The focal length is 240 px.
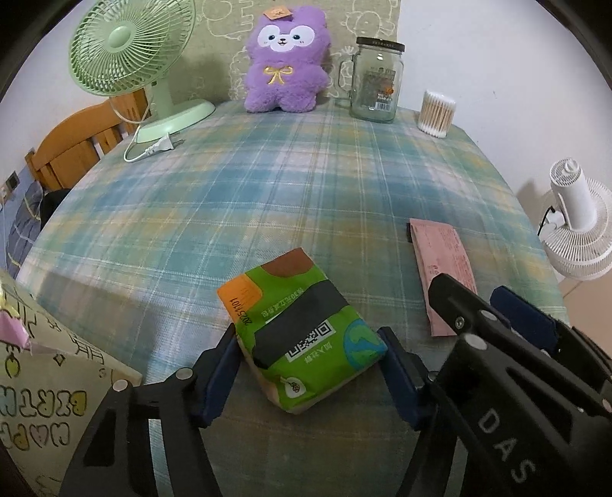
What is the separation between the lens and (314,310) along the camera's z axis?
0.343 feet

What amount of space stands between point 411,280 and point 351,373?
3.16 inches

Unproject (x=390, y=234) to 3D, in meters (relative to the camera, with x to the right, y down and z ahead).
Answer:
(0.060, -0.024, 0.164)

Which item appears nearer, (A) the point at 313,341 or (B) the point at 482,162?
(A) the point at 313,341

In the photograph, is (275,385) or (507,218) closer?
(275,385)

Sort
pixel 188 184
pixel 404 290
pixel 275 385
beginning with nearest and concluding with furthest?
pixel 275 385
pixel 404 290
pixel 188 184

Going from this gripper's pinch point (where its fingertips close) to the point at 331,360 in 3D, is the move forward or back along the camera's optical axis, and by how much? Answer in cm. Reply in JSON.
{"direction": "back", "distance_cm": 4.0}

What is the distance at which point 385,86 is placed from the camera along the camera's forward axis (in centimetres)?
25.5

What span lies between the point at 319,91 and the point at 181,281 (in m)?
0.355

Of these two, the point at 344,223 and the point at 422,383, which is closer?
the point at 422,383

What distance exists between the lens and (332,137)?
0.258 meters

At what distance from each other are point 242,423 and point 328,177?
0.657 feet

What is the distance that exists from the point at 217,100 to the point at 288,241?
17.81 inches

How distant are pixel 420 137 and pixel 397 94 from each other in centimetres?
7.8

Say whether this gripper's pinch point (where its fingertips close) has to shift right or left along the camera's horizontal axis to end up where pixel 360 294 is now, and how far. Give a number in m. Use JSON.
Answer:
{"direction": "right", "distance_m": 0.031}

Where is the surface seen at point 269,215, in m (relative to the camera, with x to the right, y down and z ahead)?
(-0.029, -0.039, 0.174)

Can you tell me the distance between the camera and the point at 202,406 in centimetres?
6.2

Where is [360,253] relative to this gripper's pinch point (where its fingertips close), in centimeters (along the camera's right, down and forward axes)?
(3.5, -4.4, 2.4)

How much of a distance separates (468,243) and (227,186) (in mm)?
216

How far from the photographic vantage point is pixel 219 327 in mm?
124

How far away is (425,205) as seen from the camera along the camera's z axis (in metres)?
0.186

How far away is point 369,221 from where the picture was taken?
171 mm

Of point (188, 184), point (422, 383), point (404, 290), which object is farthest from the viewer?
point (188, 184)

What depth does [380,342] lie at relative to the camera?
0.096 metres

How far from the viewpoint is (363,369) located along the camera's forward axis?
0.300 feet

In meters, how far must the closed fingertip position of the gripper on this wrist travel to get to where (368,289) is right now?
0.043

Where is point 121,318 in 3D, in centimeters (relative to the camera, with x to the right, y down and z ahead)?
(-13.0, 3.5, 12.2)
